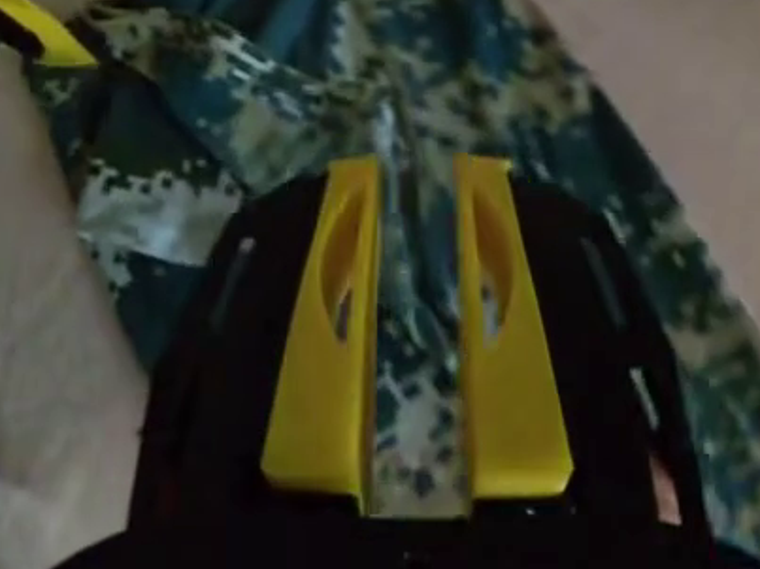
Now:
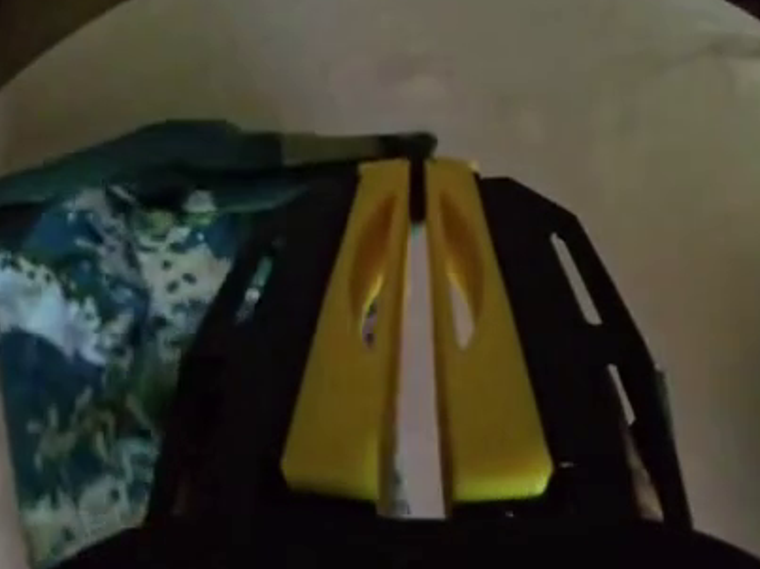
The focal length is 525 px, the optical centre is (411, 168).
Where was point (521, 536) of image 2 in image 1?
on the gripper
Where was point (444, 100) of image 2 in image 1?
out of view
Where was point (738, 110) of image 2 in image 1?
out of view
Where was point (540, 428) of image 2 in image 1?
on the gripper
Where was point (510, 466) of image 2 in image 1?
on the gripper
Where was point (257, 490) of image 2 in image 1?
on the gripper
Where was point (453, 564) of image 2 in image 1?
on the gripper
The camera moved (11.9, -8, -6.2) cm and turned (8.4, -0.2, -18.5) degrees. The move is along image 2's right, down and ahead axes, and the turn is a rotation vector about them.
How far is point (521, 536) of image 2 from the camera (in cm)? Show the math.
Match in image 1: it moves with the camera, so can't triangulate
Depth by eye ≈ 4.8 cm
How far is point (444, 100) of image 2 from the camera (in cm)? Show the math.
Match in image 1: out of view, so can't triangulate
Depth by eye ≈ 43.1 cm
